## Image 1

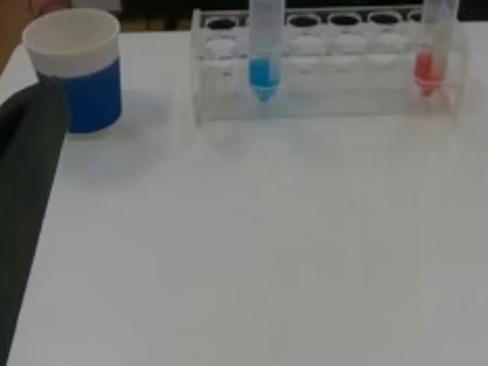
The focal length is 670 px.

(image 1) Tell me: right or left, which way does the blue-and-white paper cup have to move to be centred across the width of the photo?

Right

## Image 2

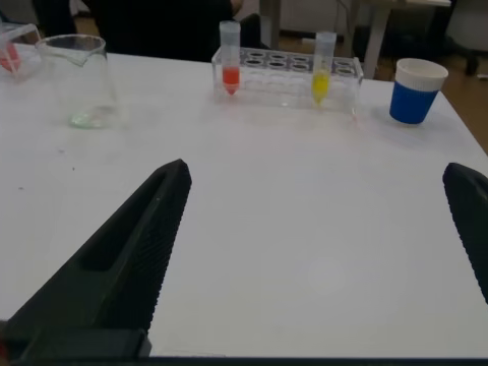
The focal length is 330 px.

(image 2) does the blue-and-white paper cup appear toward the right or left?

Right

